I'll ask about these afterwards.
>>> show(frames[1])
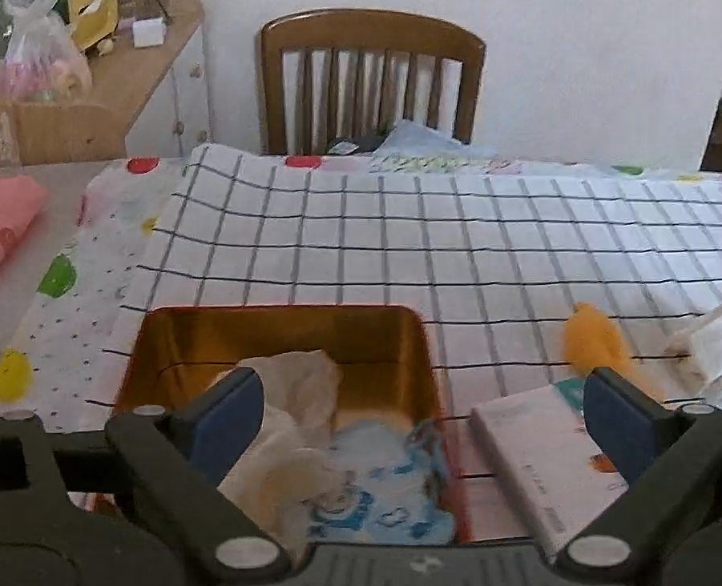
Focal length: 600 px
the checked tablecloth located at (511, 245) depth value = 54.6cm
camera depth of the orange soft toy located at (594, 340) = 40.5cm
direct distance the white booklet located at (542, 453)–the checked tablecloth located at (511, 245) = 25.1cm
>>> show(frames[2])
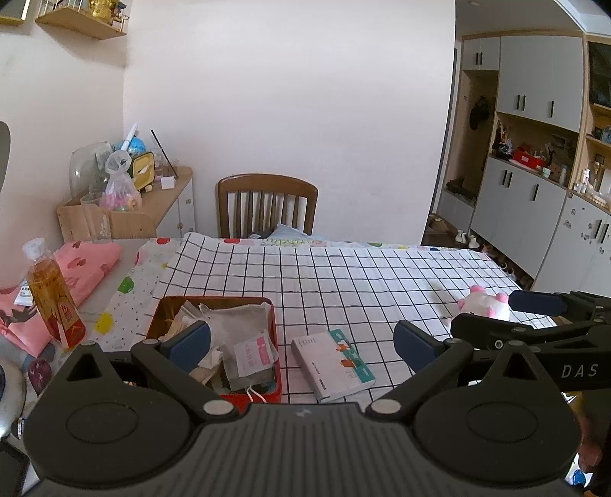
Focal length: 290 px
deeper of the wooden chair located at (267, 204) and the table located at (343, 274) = the wooden chair
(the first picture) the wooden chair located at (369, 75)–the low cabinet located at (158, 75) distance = 51.4cm
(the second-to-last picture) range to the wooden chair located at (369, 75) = 120.2cm
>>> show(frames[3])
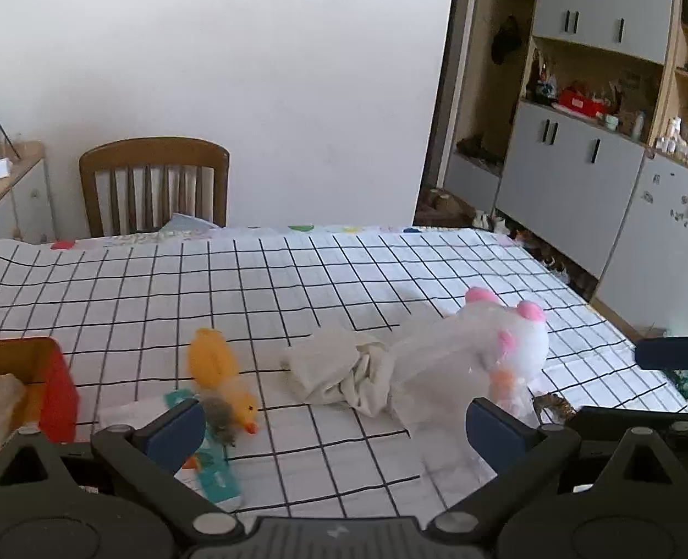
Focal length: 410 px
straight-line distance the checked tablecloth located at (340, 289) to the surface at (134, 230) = 89.1cm
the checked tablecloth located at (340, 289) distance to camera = 51.9cm
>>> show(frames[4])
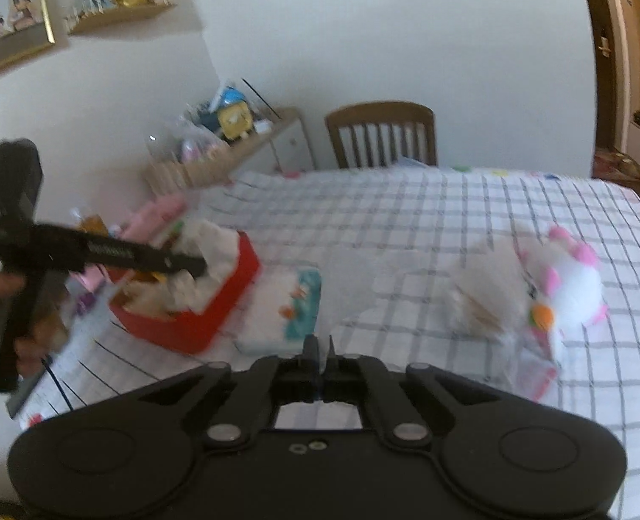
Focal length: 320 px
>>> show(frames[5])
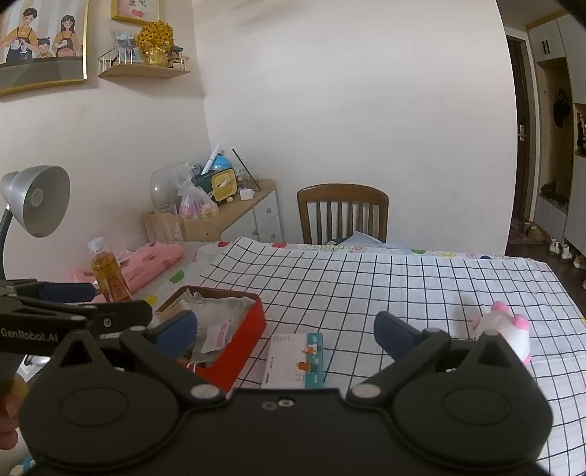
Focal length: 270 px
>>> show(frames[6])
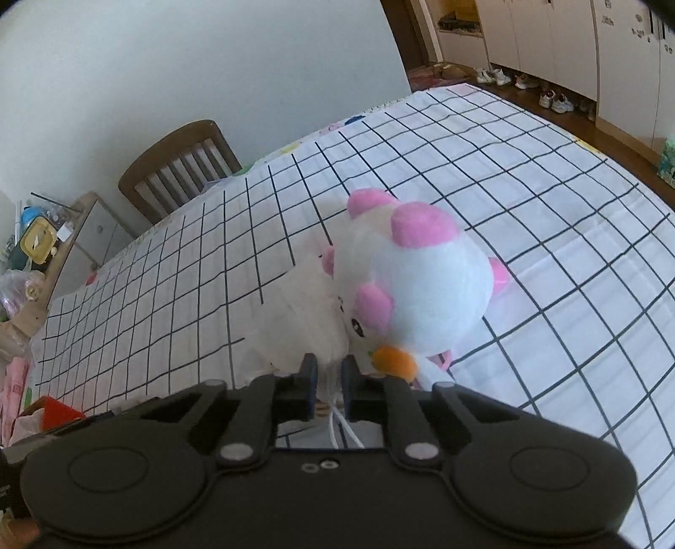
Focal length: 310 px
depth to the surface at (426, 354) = 15.3cm
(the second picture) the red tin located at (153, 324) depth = 36.8cm
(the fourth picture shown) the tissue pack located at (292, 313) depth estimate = 35.2cm
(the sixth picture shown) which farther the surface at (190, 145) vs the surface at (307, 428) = the surface at (190, 145)
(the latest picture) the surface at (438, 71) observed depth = 205.7cm
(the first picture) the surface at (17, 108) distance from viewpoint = 61.1cm
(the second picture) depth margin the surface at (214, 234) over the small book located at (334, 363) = 102.0cm
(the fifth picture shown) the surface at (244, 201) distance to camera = 120.1cm
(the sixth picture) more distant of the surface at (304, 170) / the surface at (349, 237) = the surface at (304, 170)
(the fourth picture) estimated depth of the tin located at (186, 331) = 34.3cm
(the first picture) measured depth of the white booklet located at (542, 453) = 34.2cm
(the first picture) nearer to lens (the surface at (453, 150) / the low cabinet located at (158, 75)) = the low cabinet located at (158, 75)
